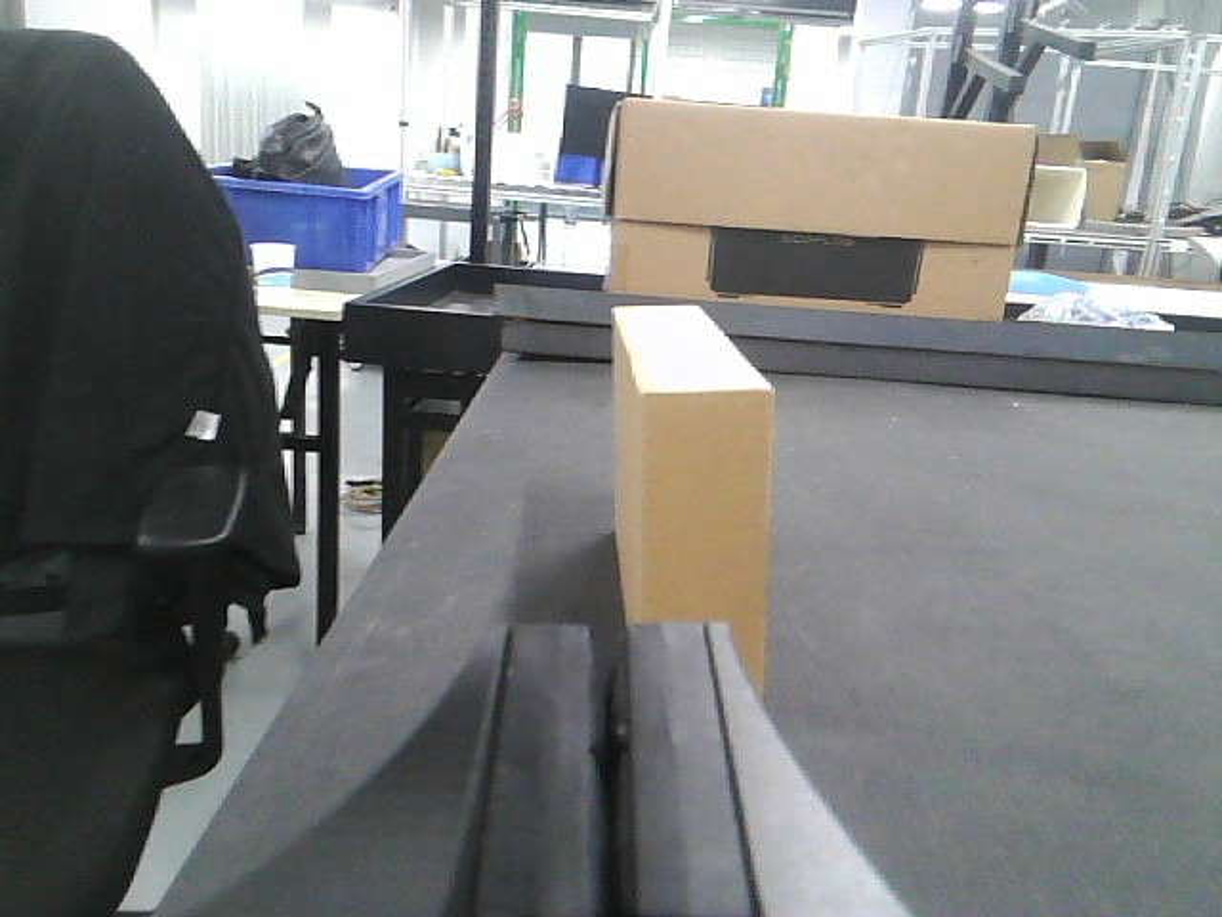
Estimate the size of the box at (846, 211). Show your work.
True size ≈ 47.3 cm
Edges: (607, 194), (1021, 224)
Apparent size = sqrt((1021 - 607)^2 + (224 - 194)^2) = 415 px
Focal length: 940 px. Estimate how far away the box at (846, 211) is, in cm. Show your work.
Distance = focal length * true size / apparent size = 940 * 47.3 / 415 = 107.1 cm
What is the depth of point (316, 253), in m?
1.78
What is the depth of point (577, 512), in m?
0.65
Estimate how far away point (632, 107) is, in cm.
103.9
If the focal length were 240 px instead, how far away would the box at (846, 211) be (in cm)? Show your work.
Distance = focal length * true size / apparent size = 240 * 47.3 / 415 = 27.4 cm
